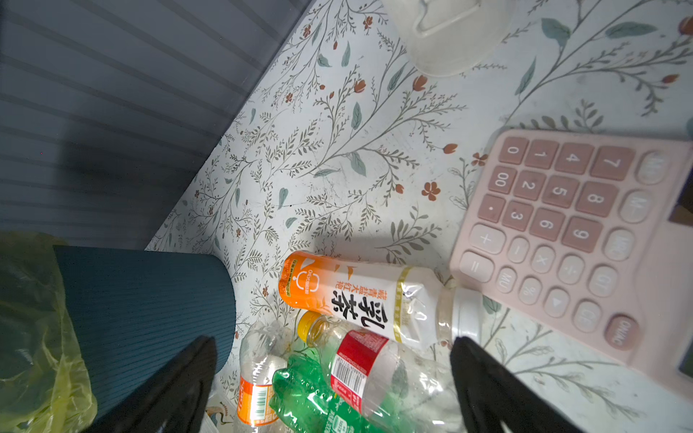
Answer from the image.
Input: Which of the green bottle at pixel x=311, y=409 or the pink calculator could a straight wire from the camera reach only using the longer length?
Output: the green bottle
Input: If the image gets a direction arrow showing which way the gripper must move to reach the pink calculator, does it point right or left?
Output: right
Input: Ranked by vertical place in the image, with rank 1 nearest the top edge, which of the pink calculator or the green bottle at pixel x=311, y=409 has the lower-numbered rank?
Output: the pink calculator
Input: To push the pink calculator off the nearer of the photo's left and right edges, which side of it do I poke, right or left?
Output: left
